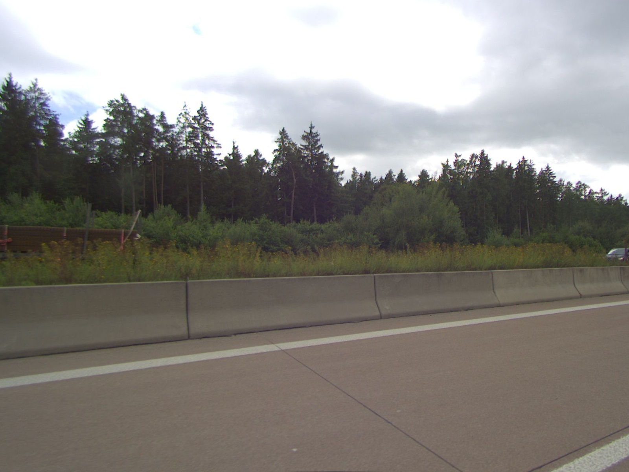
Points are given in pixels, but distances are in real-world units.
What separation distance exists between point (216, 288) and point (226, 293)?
0.18 metres

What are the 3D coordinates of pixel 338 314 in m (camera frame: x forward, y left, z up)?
(6.99, -0.45, -1.36)

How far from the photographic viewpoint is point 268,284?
660 centimetres

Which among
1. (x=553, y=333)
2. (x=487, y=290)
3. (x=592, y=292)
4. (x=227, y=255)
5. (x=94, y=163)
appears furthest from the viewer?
(x=94, y=163)

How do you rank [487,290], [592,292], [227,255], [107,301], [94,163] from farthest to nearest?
[94,163], [592,292], [487,290], [227,255], [107,301]

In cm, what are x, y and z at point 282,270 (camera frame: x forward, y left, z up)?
(694, 56, -58)

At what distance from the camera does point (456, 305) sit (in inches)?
330

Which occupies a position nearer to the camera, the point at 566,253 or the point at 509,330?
the point at 509,330

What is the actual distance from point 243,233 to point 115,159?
117 ft

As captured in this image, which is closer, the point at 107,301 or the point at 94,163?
the point at 107,301

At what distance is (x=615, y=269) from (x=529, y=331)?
8.52 meters

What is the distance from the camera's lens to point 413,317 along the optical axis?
7.25m

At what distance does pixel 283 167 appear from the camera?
80.5 metres

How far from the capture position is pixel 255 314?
6405 millimetres

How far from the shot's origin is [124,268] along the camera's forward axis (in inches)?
243

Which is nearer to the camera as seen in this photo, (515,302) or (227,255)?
(227,255)

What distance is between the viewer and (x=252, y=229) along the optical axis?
46.3 metres

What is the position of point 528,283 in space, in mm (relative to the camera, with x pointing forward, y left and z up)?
(9861, -5642, -1196)

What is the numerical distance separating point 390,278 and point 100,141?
239 feet

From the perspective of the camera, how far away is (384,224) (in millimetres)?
58460

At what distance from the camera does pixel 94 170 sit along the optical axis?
2848 inches

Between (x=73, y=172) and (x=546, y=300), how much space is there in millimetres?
80221

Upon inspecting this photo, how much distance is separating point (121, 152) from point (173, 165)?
10.0 metres
